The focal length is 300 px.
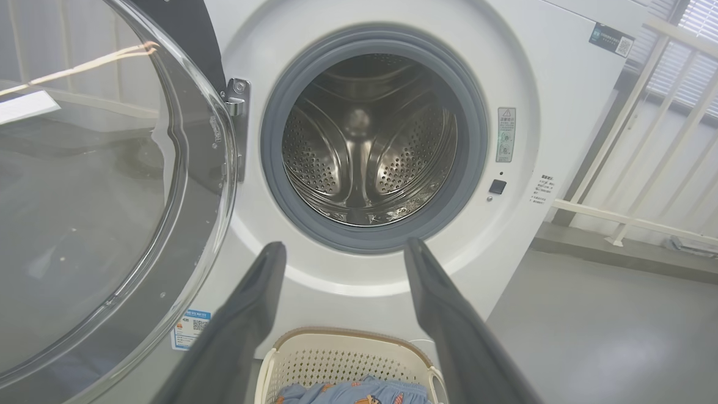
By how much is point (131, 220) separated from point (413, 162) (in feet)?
2.109

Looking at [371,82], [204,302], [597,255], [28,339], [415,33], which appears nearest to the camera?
[28,339]

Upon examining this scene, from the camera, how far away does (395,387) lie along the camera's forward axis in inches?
19.18

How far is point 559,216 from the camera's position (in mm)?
1620

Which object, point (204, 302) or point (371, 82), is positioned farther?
point (371, 82)

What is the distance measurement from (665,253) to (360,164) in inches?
73.01

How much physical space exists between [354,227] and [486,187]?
22.2cm

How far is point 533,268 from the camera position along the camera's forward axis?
129.7cm

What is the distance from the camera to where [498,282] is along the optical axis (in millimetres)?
535

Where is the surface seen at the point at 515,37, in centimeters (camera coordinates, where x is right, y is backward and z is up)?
(19.5, -38.1, 20.5)

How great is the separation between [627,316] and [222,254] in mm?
1460

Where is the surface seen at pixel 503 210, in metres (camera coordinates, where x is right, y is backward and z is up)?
(0.236, -0.494, -0.014)

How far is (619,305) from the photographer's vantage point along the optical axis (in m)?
1.180

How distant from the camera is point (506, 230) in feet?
1.609

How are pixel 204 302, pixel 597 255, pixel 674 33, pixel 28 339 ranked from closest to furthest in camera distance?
pixel 28 339
pixel 204 302
pixel 674 33
pixel 597 255

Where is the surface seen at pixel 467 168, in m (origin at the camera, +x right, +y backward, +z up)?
(0.165, -0.462, 0.050)

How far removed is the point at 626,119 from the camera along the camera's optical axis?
1.355 meters

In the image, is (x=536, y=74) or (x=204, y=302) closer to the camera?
(x=536, y=74)

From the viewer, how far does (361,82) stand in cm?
71.2

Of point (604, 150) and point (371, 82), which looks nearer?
point (371, 82)

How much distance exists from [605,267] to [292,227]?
5.423 ft

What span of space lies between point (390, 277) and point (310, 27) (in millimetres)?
398

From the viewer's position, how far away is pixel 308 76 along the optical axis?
392mm
